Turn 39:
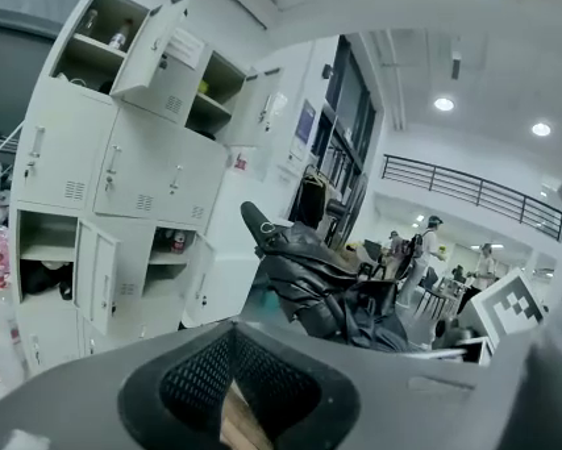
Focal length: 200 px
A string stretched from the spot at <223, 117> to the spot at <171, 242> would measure 31.5 inches.
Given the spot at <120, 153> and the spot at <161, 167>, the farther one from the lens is the spot at <161, 167>.
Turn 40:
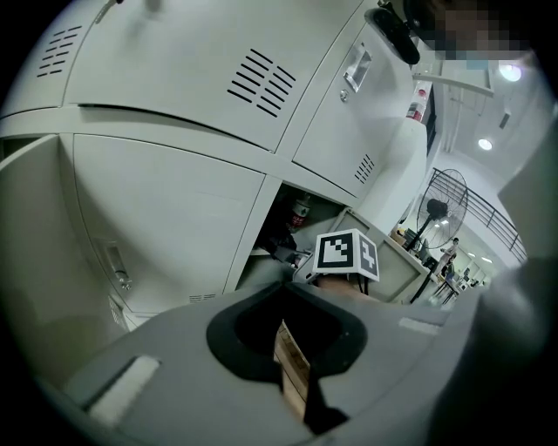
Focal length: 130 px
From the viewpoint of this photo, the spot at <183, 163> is 4.7 inches away.
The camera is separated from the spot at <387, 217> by 17.1 inches.
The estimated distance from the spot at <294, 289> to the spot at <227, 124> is 6.7 inches.
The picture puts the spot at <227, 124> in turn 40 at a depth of 4.6 inches.
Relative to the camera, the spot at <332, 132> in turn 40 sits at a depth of 7.1 inches.
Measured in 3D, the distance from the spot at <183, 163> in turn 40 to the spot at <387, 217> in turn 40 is 24.2 inches.
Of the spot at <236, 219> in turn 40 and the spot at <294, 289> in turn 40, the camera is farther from the spot at <236, 219> in turn 40.
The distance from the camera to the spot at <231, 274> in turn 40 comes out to 10.6 inches.
